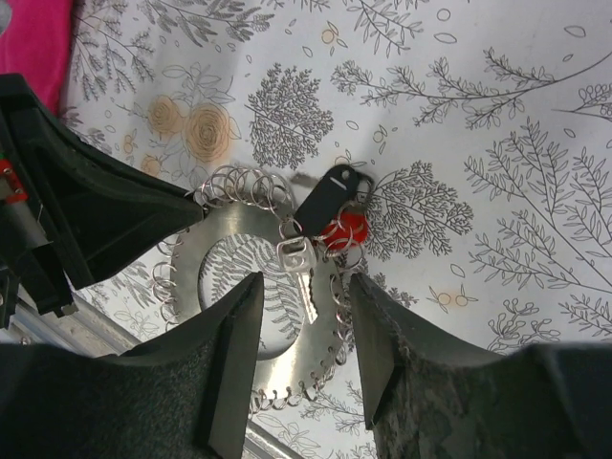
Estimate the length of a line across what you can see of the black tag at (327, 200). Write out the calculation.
True size: about 1.8 cm
Endpoints: (314, 188), (337, 210)
Apparent size = sqrt((337 - 314)^2 + (210 - 188)^2) = 32 px
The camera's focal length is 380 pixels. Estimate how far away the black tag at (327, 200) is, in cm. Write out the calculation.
Depth = focal length * true size / apparent size = 380 * 1.8 / 32 = 21.4 cm
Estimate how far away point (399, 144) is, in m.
0.20
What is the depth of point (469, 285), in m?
0.20
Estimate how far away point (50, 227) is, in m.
0.16
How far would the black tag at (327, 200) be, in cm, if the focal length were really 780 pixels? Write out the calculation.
Depth = focal length * true size / apparent size = 780 * 1.8 / 32 = 43.9 cm
